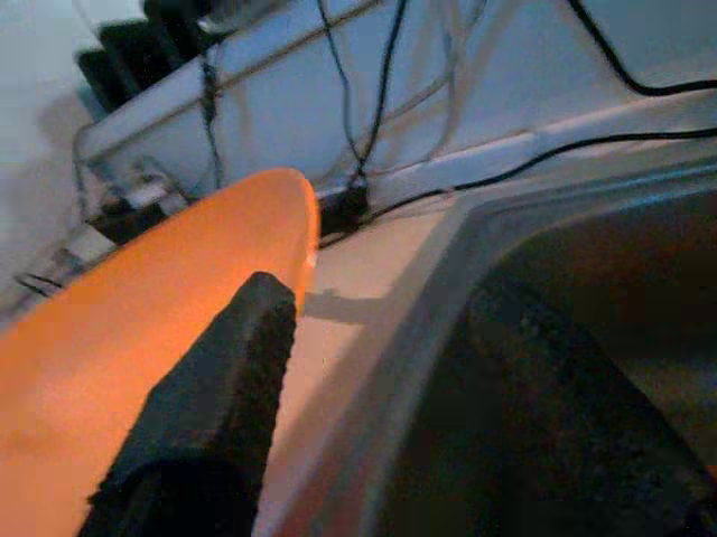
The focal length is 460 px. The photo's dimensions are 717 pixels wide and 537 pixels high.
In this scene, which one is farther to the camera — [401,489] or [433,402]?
[433,402]

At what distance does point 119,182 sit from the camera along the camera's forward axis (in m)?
0.757

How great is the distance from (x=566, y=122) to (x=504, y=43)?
88 millimetres

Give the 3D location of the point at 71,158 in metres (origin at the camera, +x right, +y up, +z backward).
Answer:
(-0.465, 0.175, -0.725)

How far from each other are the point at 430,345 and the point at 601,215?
16.8cm

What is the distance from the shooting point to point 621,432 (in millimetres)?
61

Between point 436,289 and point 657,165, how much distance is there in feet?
0.637

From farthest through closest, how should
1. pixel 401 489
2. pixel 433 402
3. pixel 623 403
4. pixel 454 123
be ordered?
pixel 454 123
pixel 433 402
pixel 401 489
pixel 623 403

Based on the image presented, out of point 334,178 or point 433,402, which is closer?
point 433,402

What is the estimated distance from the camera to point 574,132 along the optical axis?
390 mm

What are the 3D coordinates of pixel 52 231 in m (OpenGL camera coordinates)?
(-0.477, 0.054, -0.697)

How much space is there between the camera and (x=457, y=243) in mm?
363

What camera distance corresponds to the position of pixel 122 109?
2.086ft

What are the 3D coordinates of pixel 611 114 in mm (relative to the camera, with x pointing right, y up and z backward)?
(213, 126, -370)

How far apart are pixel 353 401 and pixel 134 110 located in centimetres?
56.7

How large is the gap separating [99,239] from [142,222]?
66mm

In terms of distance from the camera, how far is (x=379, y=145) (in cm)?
47.6

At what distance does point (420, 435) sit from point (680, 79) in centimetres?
33.2

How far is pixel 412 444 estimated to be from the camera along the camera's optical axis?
0.219 metres

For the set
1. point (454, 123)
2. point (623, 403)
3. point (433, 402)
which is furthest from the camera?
point (454, 123)

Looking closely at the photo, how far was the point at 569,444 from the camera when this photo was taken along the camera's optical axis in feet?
0.214

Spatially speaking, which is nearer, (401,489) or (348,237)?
(401,489)

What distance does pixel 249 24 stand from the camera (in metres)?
0.458
